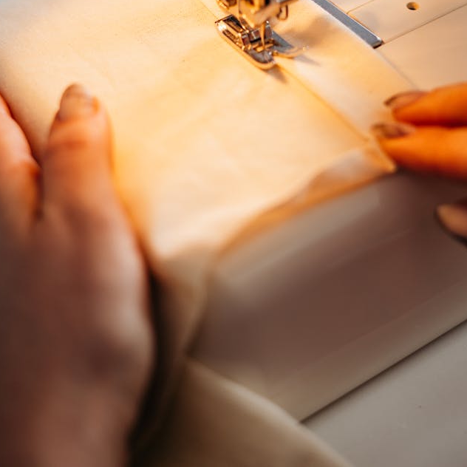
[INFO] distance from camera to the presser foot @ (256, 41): 15.9in.
